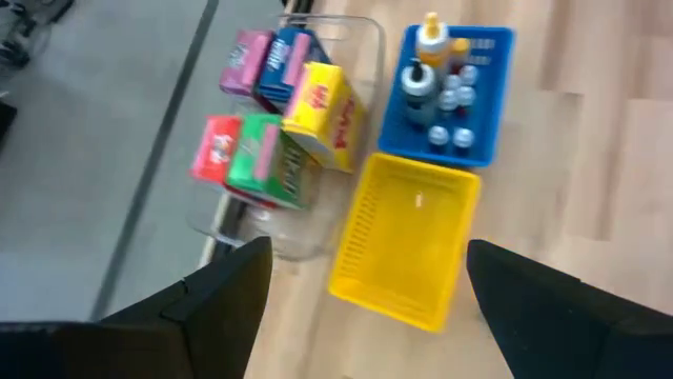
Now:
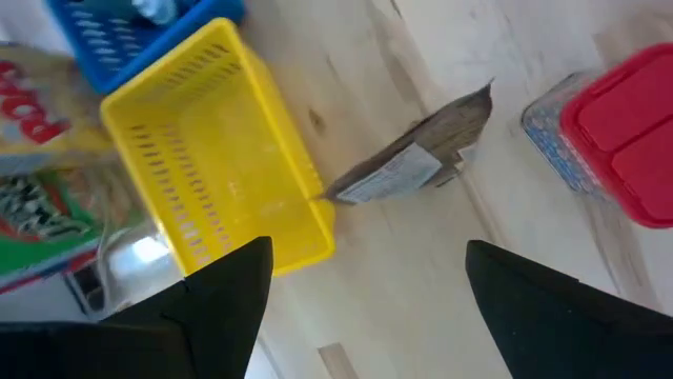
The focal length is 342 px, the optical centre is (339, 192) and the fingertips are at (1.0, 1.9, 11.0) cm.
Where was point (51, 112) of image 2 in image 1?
[346, 135]
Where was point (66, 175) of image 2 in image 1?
[311, 162]
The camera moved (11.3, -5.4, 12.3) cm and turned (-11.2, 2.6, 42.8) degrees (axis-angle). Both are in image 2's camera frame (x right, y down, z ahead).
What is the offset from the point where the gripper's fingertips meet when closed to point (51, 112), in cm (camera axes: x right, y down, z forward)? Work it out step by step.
In image 1: (346, 135)
Lens distortion: small
With the camera's turn undone = (346, 135) rotated by (11.2, -2.6, -42.8) degrees = (264, 86)
Shift in x = 264 − 51 = 213 px
Pixels from centre = 264 − 339 = -75 px
Depth = (focal length × move right − pixels from centre × move ahead) ÷ shift = (342 × 11.3 − (-75) × 12.3) ÷ 213 = (3864.6 − (-922.5)) ÷ 213 = 4787.1 ÷ 213 = 22.5 cm
Right of the camera ≈ -19.3 cm
Down from the camera ≈ -5.4 cm
Offset = (right, down, depth) − fingertips = (-19.3, -5.4, 22.5) − (1.0, 1.9, 11.0) = (-20.3, -7.3, 11.5) cm
Would closing now pinch that exact spot? no
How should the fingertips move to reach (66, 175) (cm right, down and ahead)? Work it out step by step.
In image 1: (311, 162)
Lens distortion: small
With the camera's turn undone = (311, 162) rotated by (11.2, -2.6, -42.8) degrees = (258, 133)
Shift in x = 258 − 66 = 192 px
Pixels from centre = 258 − 339 = -81 px
Depth = (focal length × move right − pixels from centre × move ahead) ÷ shift = (342 × 11.3 − (-81) × 12.3) ÷ 192 = (3864.6 − (-996.3)) ÷ 192 = 4860.9 ÷ 192 = 25.3 cm
Right of the camera ≈ -20.5 cm
Down from the camera ≈ -1.3 cm
Offset = (right, down, depth) − fingertips = (-20.5, -1.3, 25.3) − (1.0, 1.9, 11.0) = (-21.5, -3.2, 14.3) cm
Would closing now pinch that exact spot? no
